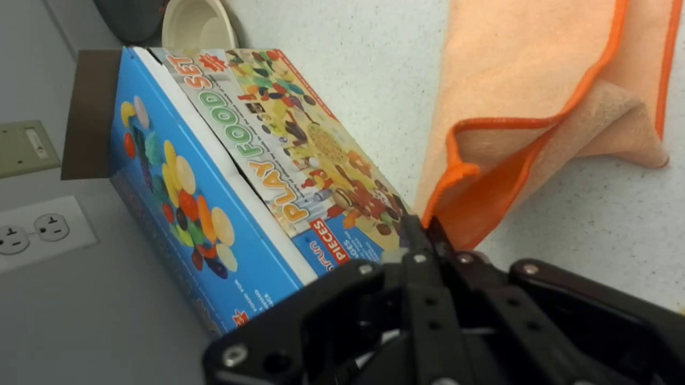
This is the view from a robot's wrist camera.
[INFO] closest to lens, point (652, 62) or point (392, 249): Point (652, 62)
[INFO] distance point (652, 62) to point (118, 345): 0.55 metres
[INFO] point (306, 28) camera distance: 0.44 metres
